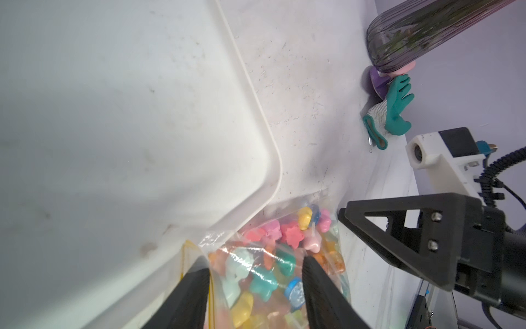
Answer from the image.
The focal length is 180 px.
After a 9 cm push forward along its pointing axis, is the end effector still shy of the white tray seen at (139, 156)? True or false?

False

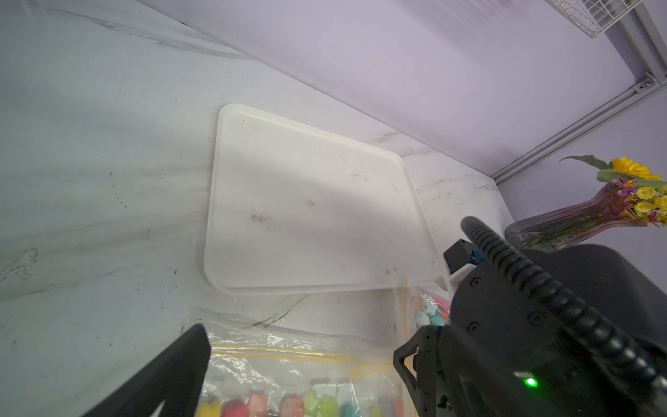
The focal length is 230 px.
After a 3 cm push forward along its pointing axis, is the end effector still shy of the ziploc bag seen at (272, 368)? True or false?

True

